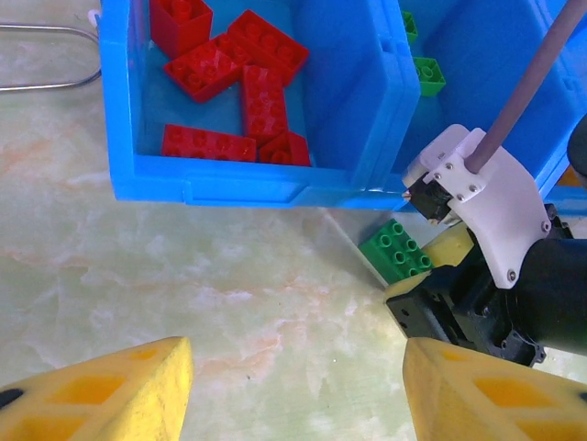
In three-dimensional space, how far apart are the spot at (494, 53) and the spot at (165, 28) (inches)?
10.7
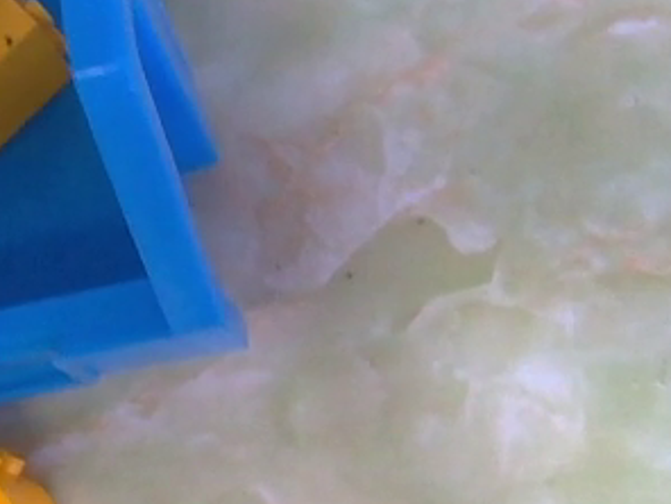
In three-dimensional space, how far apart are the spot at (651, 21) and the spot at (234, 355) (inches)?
6.0
